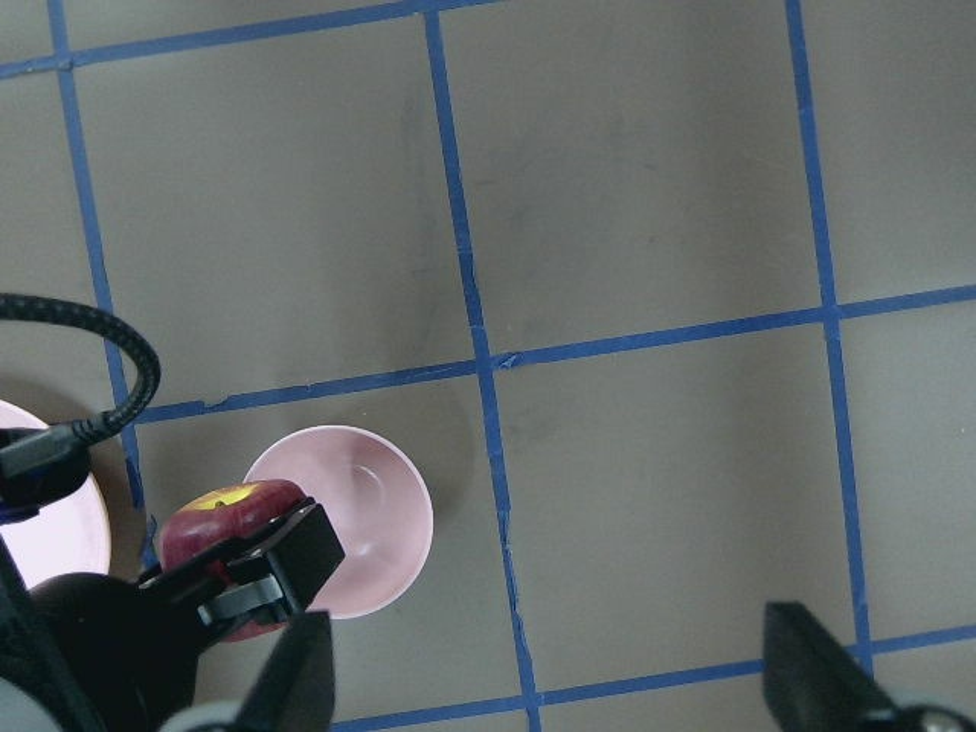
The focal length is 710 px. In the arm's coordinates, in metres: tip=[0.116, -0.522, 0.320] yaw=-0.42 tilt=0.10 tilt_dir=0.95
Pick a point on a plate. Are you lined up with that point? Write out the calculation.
Plate: at (371, 491)
Where the gripper would land: (504, 449)
Offset right in the image ≈ -0.091 m
Offset up in the image ≈ -0.027 m
Image right, in the arm's axes = (cos(yaw), sin(yaw)) = (cos(-0.42), sin(-0.42)) = (0.913, -0.408)
Image up, in the arm's axes = (-sin(yaw), cos(yaw)) = (0.408, 0.913)
Move = offset right × image right + offset up × image up = -0.091 × (0.913, -0.408) + (-0.027) × (0.408, 0.913) = (-0.094, 0.012) m
New position = tip + move = (0.116, -0.522) + (-0.094, 0.012) = (0.022, -0.510) m
Length of the move = √((-0.094)² + 0.012²) = 0.095 m
Lined up (within 0.02 m)? 0.095 ≥ 0.02, so no
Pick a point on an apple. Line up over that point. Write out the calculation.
Apple: at (229, 511)
Where the gripper would land: (504, 449)
Offset right in the image ≈ -0.130 m
Offset up in the image ≈ -0.008 m
Image right, in the arm's axes = (cos(yaw), sin(yaw)) = (cos(-0.42), sin(-0.42)) = (0.913, -0.408)
Image up, in the arm's axes = (-sin(yaw), cos(yaw)) = (0.408, 0.913)
Move = offset right × image right + offset up × image up = -0.130 × (0.913, -0.408) + (-0.008) × (0.408, 0.913) = (-0.122, 0.046) m
New position = tip + move = (0.116, -0.522) + (-0.122, 0.046) = (-0.006, -0.476) m
Length of the move = √((-0.122)² + 0.046²) = 0.130 m
Lined up already (within 0.02 m)? 0.130 ≥ 0.02, so no
